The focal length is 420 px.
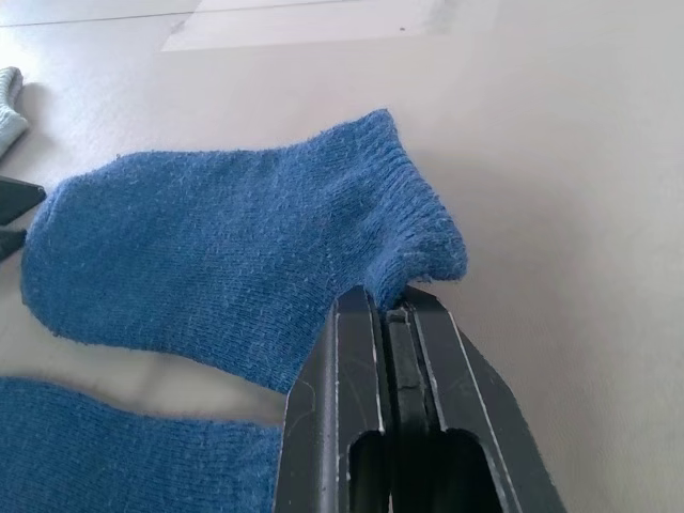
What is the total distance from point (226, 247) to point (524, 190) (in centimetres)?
8.9

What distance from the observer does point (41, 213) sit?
15.1 cm

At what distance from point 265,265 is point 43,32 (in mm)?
300

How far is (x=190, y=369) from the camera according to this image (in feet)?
0.380

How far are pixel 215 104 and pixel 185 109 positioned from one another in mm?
16

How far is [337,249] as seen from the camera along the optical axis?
111 millimetres

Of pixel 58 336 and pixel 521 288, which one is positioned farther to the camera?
pixel 58 336

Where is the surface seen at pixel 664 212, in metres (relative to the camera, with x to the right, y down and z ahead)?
(0.086, -0.012, 0.108)

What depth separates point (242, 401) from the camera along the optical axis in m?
0.103

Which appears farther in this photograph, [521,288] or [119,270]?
[119,270]

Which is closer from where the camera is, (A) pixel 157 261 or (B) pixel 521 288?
(B) pixel 521 288

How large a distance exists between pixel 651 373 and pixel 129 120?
221 millimetres

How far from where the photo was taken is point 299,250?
11.4cm

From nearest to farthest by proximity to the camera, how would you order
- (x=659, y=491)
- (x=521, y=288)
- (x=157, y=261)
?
1. (x=659, y=491)
2. (x=521, y=288)
3. (x=157, y=261)

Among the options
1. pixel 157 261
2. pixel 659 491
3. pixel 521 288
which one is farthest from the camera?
pixel 157 261

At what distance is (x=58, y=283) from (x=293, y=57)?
131mm

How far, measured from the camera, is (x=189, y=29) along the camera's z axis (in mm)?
226

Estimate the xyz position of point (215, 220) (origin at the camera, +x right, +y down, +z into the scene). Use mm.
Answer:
(-38, -11, 132)

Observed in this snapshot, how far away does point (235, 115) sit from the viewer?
17.5 cm

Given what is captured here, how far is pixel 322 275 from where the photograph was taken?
109mm

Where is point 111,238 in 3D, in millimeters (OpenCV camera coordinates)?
(-76, -6, 141)

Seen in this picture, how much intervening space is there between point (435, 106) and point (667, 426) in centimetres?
11.3

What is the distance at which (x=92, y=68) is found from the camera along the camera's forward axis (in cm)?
23.9
